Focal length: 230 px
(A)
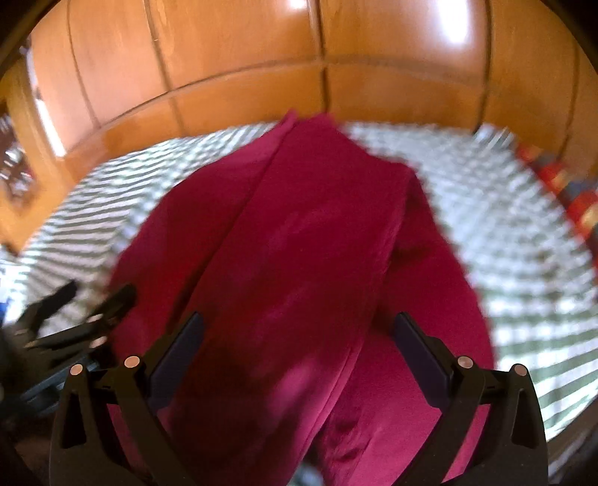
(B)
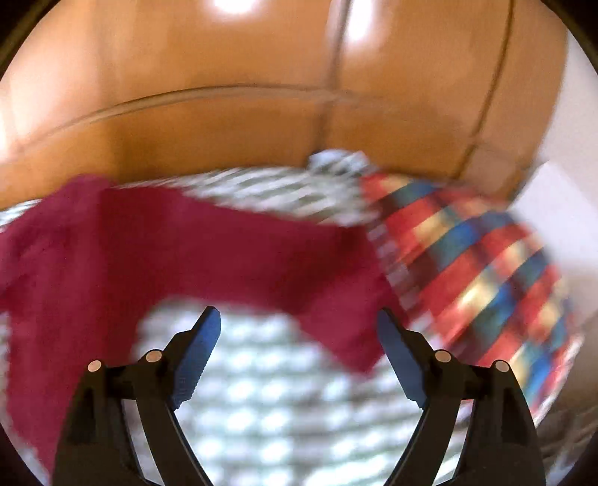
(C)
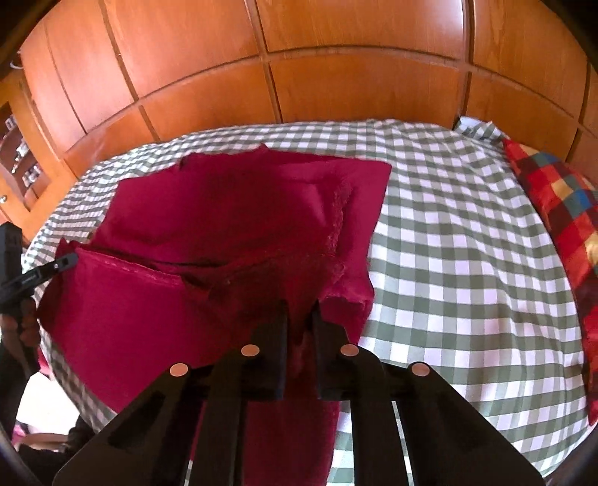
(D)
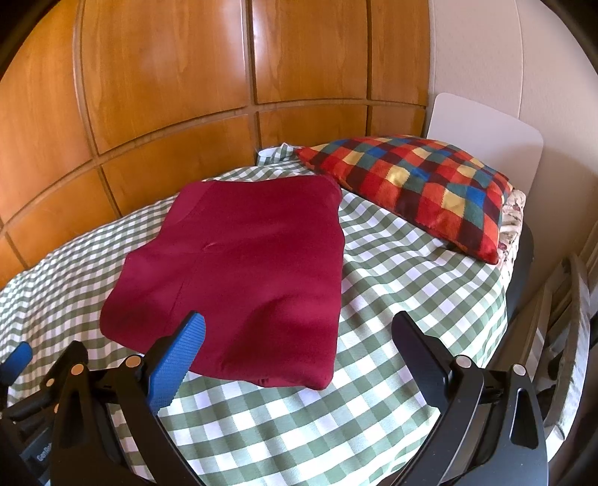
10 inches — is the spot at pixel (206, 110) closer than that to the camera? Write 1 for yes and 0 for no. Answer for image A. 0
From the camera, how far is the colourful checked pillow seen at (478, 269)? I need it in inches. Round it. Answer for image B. 9 inches
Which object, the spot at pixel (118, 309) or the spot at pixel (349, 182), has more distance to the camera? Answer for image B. The spot at pixel (349, 182)
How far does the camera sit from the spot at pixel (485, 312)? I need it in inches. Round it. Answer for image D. 8 inches
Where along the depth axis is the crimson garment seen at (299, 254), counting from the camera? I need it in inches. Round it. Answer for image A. 6 inches
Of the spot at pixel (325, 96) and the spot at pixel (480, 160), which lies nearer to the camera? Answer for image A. The spot at pixel (480, 160)
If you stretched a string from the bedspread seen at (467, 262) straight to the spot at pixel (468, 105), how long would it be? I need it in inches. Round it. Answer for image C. 14 inches
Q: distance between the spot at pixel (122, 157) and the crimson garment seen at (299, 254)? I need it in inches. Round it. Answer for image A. 32 inches
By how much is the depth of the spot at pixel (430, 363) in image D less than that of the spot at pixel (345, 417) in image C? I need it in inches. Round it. 2 inches
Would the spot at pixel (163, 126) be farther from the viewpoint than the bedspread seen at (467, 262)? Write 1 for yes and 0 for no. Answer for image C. 1
